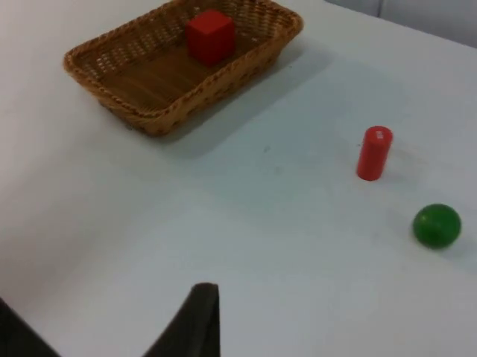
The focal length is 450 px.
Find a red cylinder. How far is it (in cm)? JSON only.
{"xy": [373, 153], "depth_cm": 48.5}
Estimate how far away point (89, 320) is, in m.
0.421
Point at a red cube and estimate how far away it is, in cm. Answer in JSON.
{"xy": [209, 35], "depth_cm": 61.6}
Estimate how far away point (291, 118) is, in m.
0.596
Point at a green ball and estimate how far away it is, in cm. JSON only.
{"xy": [437, 225], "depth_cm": 43.4}
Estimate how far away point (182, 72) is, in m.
0.650
